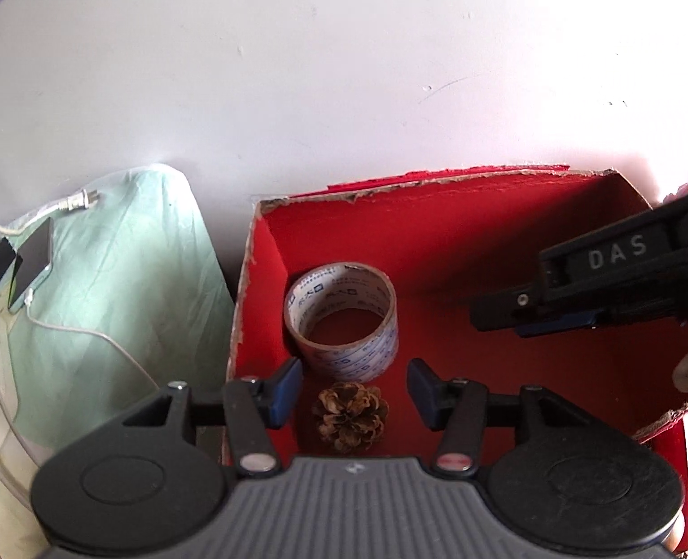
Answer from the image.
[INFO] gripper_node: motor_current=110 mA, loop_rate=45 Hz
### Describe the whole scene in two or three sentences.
An open box with a red interior stands against a pale wall, holding a ring-shaped roll and a brown pine cone. A black and grey gripper reaches in from the bottom, and a dark device marked "DAS" extends in from the right. On the left, a pale green covering lies beneath a white cable and a dark, flat device.

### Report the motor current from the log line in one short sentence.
The motor current is 110 mA.

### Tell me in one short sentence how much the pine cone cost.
I can't tell the pine cone's price from a photo.

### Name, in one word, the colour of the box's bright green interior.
Red

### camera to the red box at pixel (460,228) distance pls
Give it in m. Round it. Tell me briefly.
In this image, the depth of the red box at pixel (460,228) is roughly 0.25 m.

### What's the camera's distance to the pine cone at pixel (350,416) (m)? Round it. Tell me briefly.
Measured from the camera, the pine cone at pixel (350,416) is 0.21 m away.

